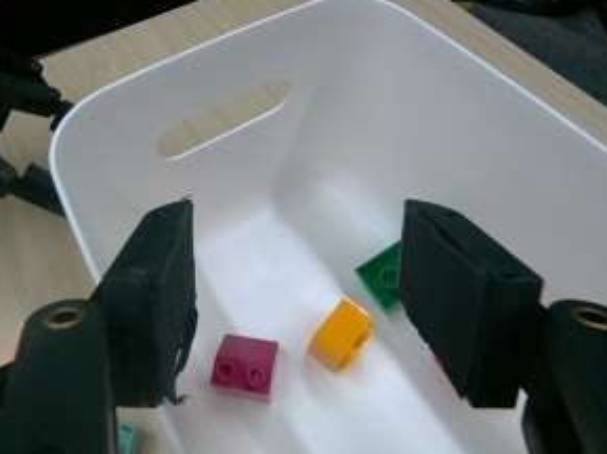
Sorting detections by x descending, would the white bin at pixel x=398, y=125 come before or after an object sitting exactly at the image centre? before
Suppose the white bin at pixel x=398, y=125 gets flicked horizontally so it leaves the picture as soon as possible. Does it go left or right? right
